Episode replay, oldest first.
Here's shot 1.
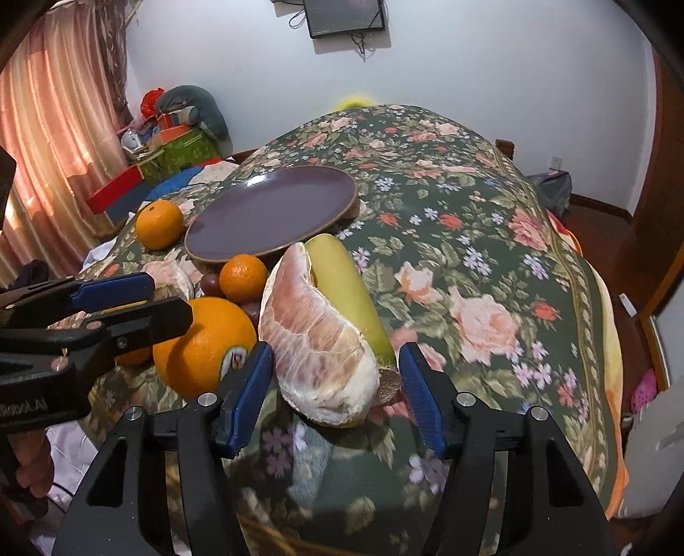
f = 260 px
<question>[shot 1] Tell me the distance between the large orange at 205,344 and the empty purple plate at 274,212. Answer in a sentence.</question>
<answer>The distance from the large orange at 205,344 to the empty purple plate at 274,212 is 0.199 meters.</answer>
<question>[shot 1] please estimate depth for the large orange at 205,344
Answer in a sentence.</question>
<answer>Looking through the camera, the large orange at 205,344 is about 0.113 meters away.</answer>
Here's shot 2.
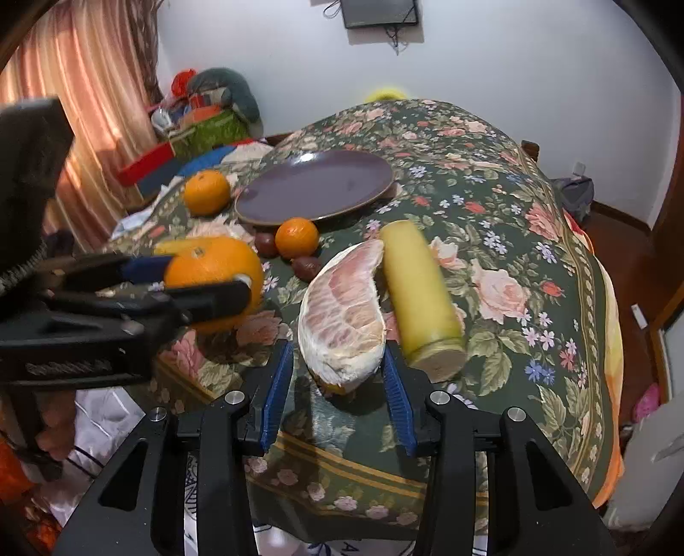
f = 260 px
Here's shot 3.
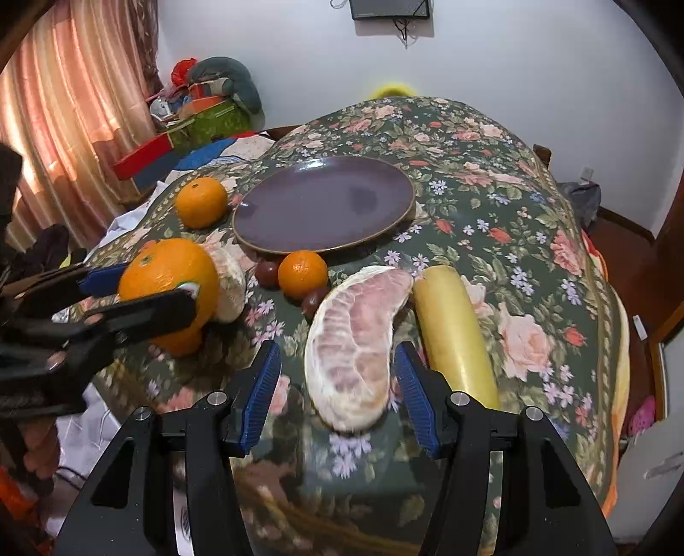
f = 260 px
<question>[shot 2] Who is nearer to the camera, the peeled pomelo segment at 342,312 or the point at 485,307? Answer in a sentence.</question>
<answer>From the camera's viewpoint, the closer of the peeled pomelo segment at 342,312 and the point at 485,307 is the peeled pomelo segment at 342,312.</answer>
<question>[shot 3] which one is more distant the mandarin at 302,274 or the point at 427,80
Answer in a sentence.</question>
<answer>Between the mandarin at 302,274 and the point at 427,80, the one lying at greater depth is the point at 427,80.</answer>
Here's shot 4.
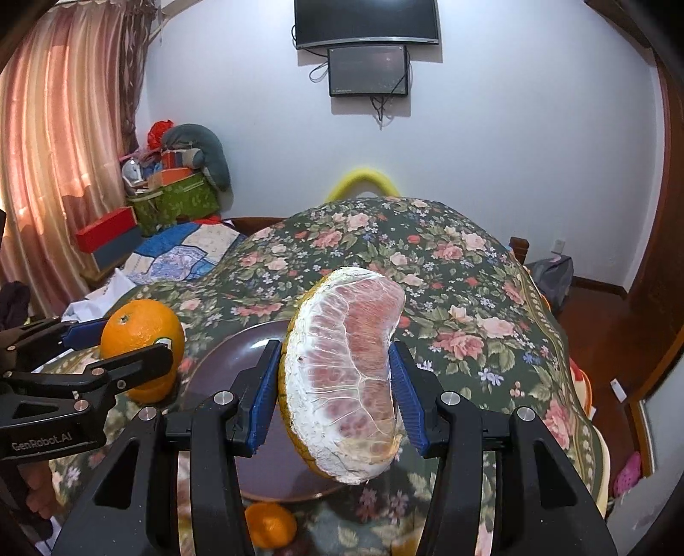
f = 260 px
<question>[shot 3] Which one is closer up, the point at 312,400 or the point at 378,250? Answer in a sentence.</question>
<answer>Depth-wise, of the point at 312,400 and the point at 378,250, the nearer is the point at 312,400.</answer>
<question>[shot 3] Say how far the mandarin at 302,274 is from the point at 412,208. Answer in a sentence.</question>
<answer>The 3D distance between the mandarin at 302,274 and the point at 412,208 comes to 0.141 meters.</answer>
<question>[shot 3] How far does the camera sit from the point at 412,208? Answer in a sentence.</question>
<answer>The depth of the point at 412,208 is 0.250 meters.</answer>
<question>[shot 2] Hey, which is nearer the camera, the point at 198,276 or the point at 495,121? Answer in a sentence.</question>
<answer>Of the point at 495,121 and the point at 198,276, the one nearer the lens is the point at 198,276.</answer>
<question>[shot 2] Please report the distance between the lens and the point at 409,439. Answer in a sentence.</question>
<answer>The camera sees the point at 409,439 at a depth of 0.066 meters.</answer>
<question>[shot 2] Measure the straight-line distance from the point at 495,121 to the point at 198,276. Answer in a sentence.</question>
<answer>The estimated distance from the point at 198,276 to the point at 495,121 is 1.615 meters.</answer>
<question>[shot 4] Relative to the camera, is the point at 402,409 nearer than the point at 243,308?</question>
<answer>yes</answer>
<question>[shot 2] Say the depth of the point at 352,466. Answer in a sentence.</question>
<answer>The distance from the camera to the point at 352,466 is 0.107 meters.</answer>
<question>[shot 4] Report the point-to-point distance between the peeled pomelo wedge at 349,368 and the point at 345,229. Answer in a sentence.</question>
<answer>In the real scene, the peeled pomelo wedge at 349,368 and the point at 345,229 are separated by 0.487 meters, point to point.</answer>
